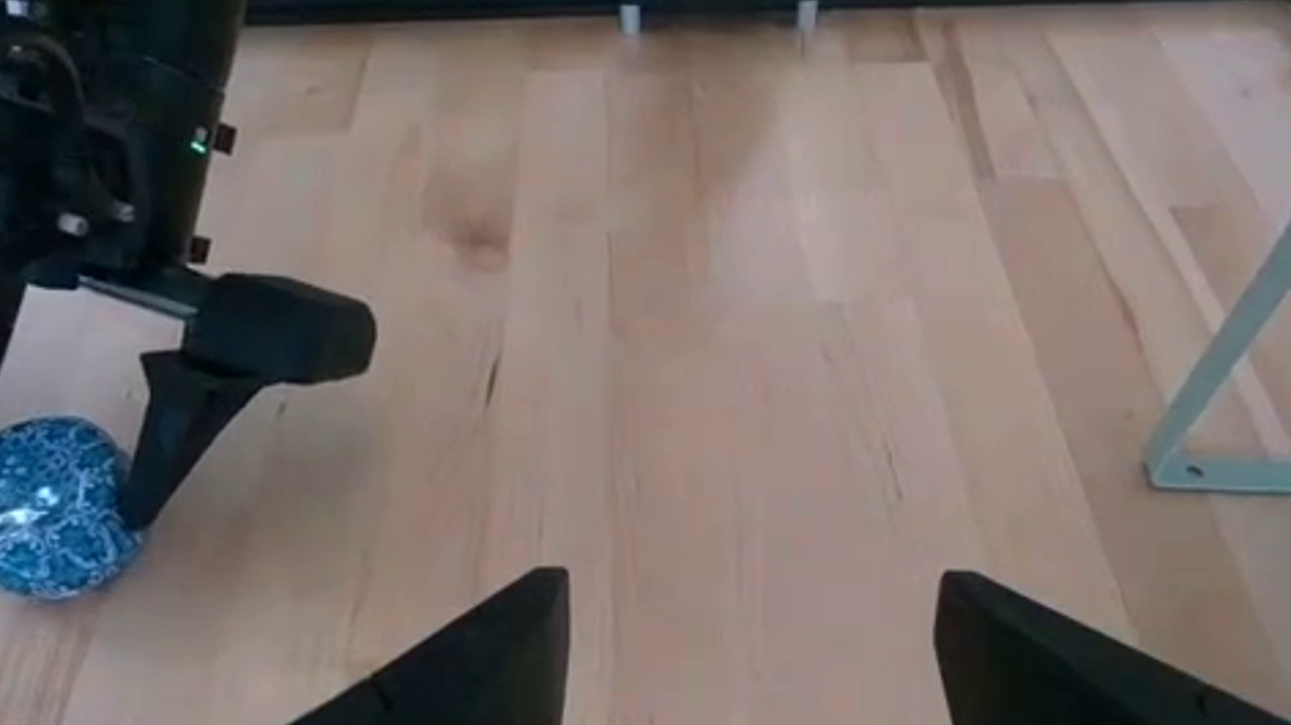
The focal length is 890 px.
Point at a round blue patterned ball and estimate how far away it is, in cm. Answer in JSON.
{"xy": [23, 512], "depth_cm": 29.9}
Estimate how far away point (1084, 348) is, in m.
0.393
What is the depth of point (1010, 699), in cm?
8.7
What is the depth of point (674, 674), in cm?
31.0
